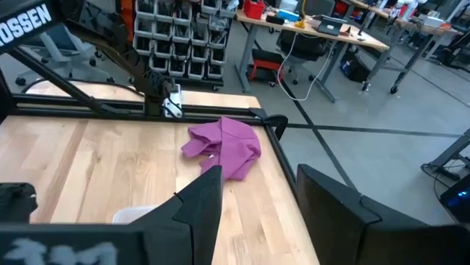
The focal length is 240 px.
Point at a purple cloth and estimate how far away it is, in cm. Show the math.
Pixel: (224, 139)
Endpoints: (191, 137), (255, 158)
Size in the image = √((255 − 191)² + (158 − 137)²) = 67 px
Physical size ≈ 19.3 cm
Distance = focal length × physical size / size in the image = 240 × 19.3 / 67 = 69.1 cm
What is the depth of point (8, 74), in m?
1.948
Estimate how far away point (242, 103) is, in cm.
89.9
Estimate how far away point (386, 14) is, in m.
3.238
